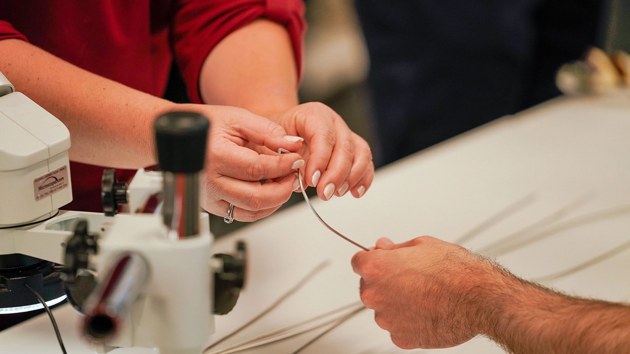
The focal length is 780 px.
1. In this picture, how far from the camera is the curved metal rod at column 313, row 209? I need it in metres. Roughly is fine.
0.54 m.
